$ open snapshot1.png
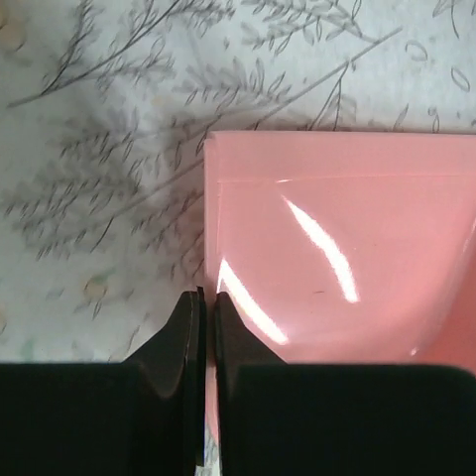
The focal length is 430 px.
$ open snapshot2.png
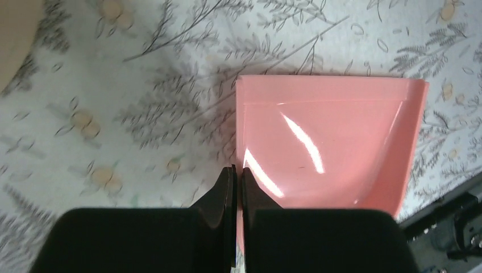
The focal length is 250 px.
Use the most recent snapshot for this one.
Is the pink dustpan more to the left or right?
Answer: right
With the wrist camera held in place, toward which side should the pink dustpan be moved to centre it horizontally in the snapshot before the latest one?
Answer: left
